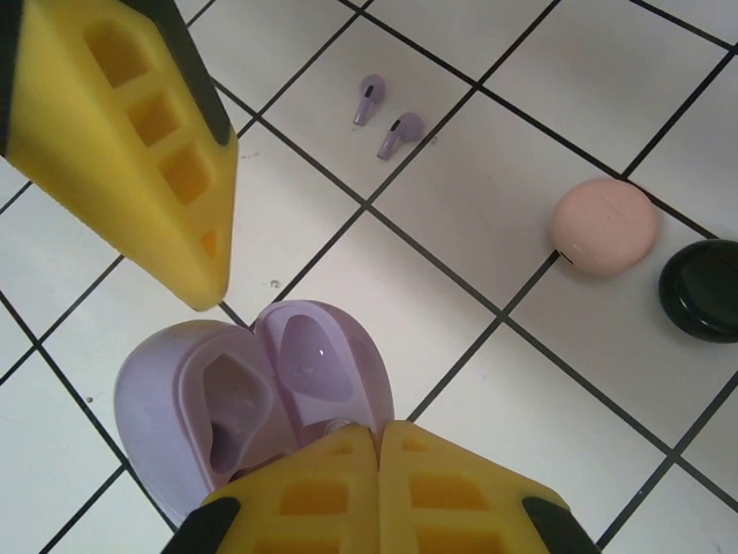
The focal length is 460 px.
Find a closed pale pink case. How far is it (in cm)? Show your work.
Pixel: (602, 226)
Endpoints: (564, 259), (644, 193)
Size in the image = √((644 - 564)² + (259 - 193)²) = 104 px
Physical size ≈ 5.0 cm
Distance from the camera = focal length · physical size / size in the image = 460 · 5.0 / 104 = 22.1 cm
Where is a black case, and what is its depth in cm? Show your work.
Pixel: (703, 289)
Endpoints: (698, 241), (698, 337)
Size in the image = 337 - 241 = 96 px
Physical size ≈ 4.6 cm
Distance from the camera = focal length · physical size / size in the image = 460 · 4.6 / 96 = 22.0 cm
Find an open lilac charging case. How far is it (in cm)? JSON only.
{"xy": [254, 392], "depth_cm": 8.3}
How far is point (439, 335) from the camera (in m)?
0.24
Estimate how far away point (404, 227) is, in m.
0.26
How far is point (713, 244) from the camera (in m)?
0.21
